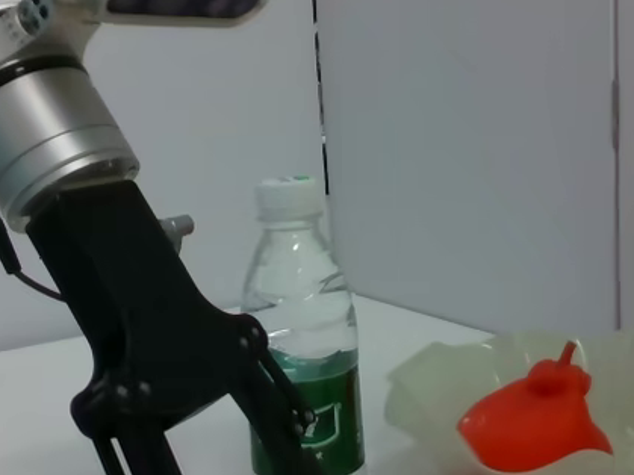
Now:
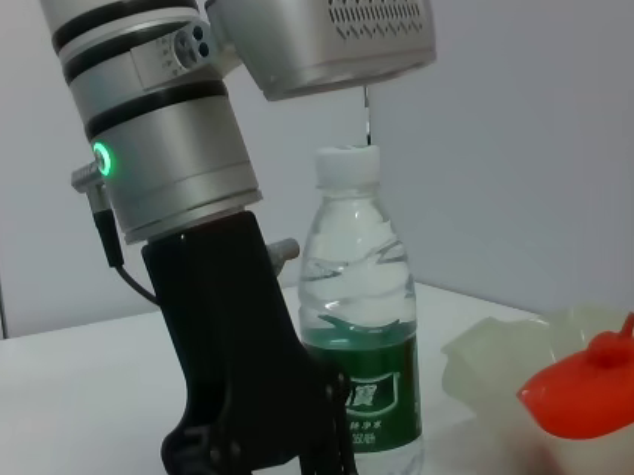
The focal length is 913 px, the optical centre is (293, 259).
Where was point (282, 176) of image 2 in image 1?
[237, 194]
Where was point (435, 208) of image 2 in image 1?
[388, 226]
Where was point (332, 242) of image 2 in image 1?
[273, 274]
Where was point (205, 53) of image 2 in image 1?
moved
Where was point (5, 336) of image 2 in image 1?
out of view
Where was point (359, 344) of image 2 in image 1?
[301, 374]
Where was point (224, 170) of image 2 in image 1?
moved
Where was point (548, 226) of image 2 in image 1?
[498, 246]
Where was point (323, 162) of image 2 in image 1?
[263, 193]
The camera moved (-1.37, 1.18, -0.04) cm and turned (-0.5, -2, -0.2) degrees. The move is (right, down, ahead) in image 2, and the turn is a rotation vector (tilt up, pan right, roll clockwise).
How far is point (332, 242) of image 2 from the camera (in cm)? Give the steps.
Match in image 1: (273, 274)
Lens distortion: small
Without the rotation = (273, 274) rotated by (0.5, 2, 0.2) degrees = (305, 266)
Shift in x = 305 − 332 = -27 px
Pixels from centre = 305 − 293 = 12 px
Depth = (focal length × move right − pixels from centre × move ahead) / shift = (913 × (-1.37) − 12 × (-0.04)) / (-27) = (-1250.81 − (-0.48)) / (-27) = -1250.33 / (-27) = 46.3 cm
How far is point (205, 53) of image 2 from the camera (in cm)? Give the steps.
Match in image 1: it moved, so can't triangulate
Depth ≈ 32.1 cm
